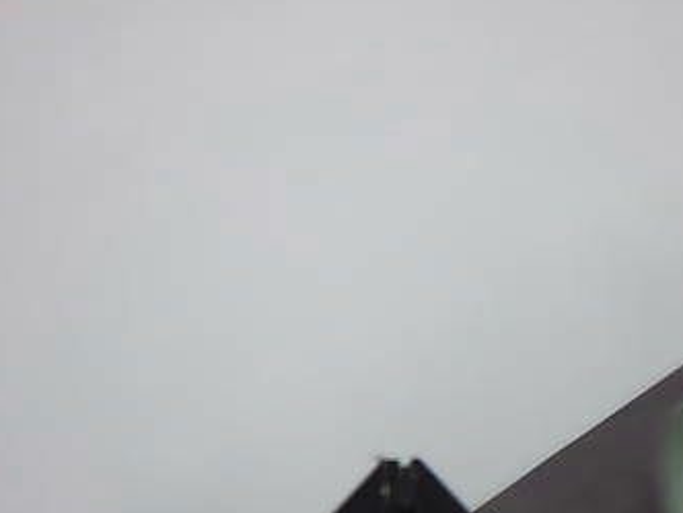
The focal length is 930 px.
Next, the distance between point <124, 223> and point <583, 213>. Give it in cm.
~45.3 cm
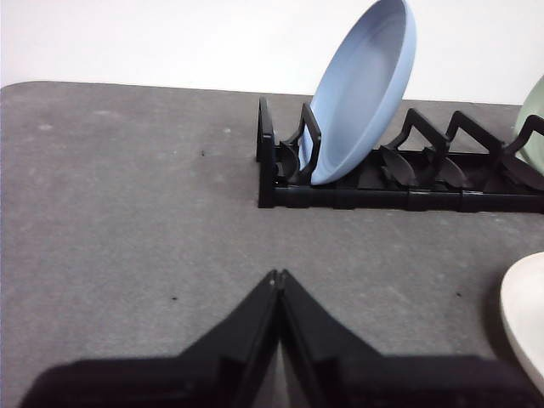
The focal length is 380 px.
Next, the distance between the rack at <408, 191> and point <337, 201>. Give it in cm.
~7.6 cm
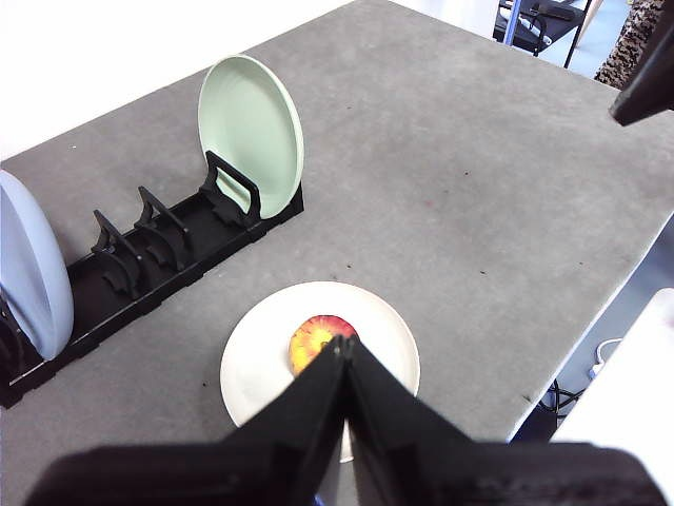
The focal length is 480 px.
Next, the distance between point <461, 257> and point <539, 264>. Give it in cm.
~9.6 cm
